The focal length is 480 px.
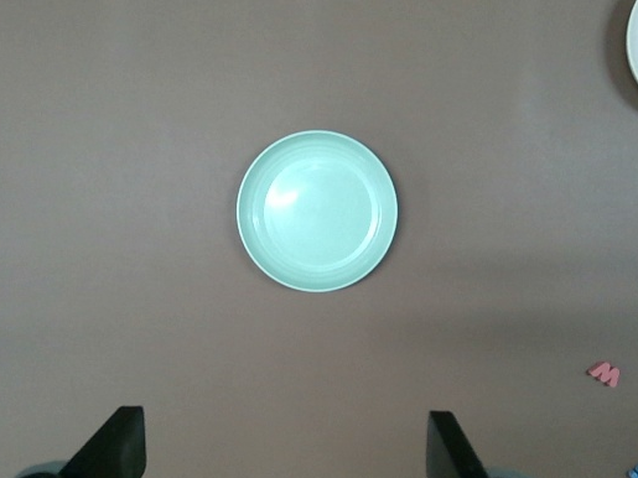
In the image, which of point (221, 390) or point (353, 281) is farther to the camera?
point (221, 390)

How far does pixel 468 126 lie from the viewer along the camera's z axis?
609 mm

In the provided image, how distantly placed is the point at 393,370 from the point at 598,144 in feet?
1.275

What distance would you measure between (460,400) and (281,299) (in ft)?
0.889

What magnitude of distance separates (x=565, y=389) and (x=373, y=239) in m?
0.322

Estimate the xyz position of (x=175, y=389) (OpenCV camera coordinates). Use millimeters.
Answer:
(-195, 204, 642)

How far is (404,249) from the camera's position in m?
0.620

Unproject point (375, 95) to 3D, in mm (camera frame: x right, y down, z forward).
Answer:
(72, -181, 612)

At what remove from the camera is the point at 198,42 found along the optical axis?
618 mm

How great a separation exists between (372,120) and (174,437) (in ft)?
1.639

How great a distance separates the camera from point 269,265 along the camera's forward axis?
612 millimetres

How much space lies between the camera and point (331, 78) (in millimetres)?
613

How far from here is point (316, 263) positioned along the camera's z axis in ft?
2.031

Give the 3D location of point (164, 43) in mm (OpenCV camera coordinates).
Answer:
(-199, -250, 620)

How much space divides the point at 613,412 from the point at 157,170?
0.677m

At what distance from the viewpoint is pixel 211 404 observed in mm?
641

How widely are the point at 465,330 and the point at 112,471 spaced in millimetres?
557

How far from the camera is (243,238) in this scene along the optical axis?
60.2cm

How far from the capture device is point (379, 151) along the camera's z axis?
2.017ft
